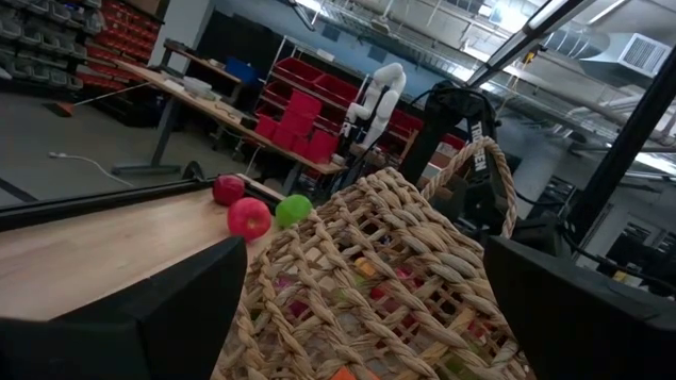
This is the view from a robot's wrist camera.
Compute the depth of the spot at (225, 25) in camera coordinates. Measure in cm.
Approximately 472.4 centimeters.
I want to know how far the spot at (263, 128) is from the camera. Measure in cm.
Approximately 234.8 centimeters.
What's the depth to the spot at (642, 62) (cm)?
Approximately 285.7 centimeters.
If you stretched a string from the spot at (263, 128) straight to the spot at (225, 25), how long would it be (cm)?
Approximately 318.0 centimeters.
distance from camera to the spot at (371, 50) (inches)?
Approximately 194.5 inches.
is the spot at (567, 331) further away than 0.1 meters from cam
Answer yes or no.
No.
